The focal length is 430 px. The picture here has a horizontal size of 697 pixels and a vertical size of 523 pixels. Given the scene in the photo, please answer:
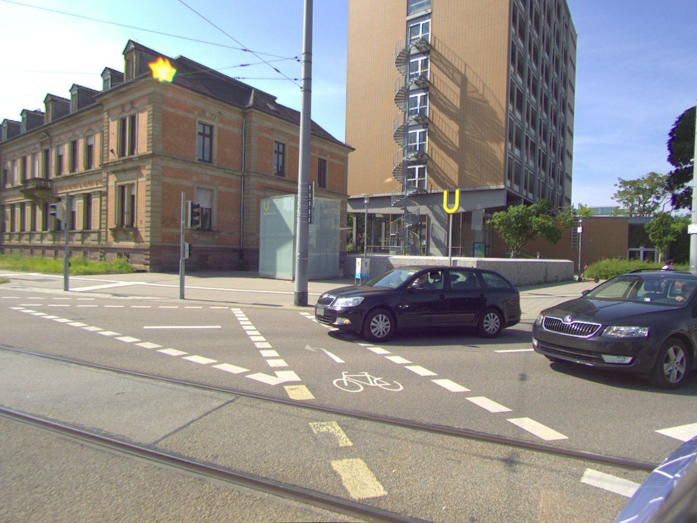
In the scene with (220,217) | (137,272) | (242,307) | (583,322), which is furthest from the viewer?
(220,217)

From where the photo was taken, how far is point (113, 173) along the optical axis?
26325mm

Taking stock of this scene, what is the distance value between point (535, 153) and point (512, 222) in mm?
17514

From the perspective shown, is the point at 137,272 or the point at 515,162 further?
the point at 515,162

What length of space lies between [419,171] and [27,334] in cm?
4601

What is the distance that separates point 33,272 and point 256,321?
1916cm

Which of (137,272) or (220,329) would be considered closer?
(220,329)

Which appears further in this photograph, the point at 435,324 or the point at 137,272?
the point at 137,272

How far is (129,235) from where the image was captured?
25.6 m

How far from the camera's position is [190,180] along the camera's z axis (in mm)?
26277

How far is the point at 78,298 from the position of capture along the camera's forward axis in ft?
44.8

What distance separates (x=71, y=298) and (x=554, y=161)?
6133cm

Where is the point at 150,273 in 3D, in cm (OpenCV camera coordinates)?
(-1101, 67, 2333)

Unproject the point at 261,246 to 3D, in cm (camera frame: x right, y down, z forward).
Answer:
(-475, -79, 2317)

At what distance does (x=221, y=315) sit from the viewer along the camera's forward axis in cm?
1083

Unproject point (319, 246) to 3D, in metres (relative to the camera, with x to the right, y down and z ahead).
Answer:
(-1.57, -0.73, 22.68)

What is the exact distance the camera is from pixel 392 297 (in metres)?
8.09

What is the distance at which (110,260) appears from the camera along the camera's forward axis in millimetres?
24531

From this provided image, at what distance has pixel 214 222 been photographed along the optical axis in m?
27.9

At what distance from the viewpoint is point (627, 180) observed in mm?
80113

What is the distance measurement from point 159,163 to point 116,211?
4867 mm

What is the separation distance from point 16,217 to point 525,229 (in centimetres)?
4636

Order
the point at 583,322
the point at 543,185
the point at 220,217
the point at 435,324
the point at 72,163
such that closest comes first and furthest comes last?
the point at 583,322 → the point at 435,324 → the point at 220,217 → the point at 72,163 → the point at 543,185
